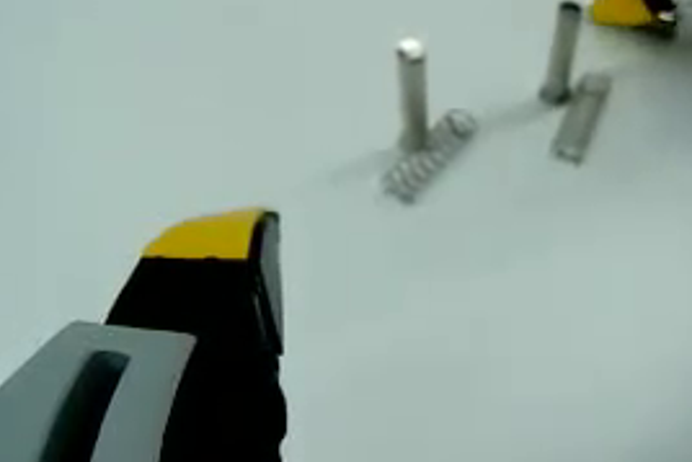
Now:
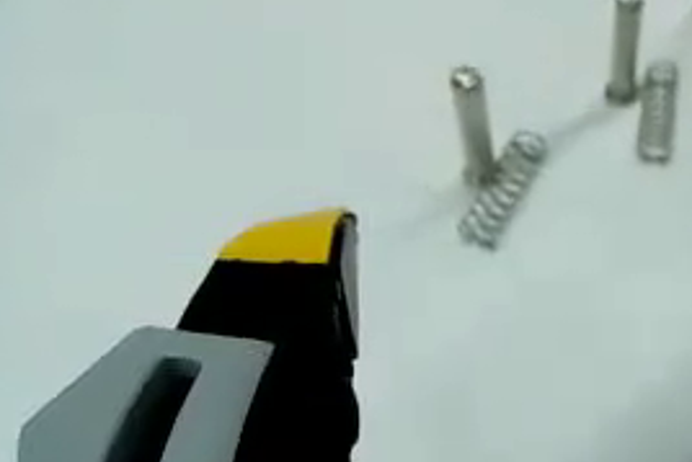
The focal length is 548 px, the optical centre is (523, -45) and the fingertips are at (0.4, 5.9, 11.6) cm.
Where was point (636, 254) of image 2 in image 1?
[547, 239]
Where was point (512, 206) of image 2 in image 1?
[434, 172]
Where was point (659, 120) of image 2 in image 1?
[582, 124]
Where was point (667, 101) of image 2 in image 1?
[593, 109]
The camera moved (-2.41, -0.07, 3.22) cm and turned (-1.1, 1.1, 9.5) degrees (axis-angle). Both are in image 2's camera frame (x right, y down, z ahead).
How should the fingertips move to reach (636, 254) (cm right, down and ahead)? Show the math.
Same point in image 1: (547, 239)
Lens distortion: too large to triangulate
Depth by eye ~ 17.9 cm
Right of the camera ~ 4.2 cm
Down from the camera ~ 11.1 cm
Offset = (right, down, depth) - fingertips = (4.2, 11.1, 17.9) - (0.4, 5.9, 11.6) = (3.8, 5.2, 6.3) cm
Is that point where the fingertips would close? no
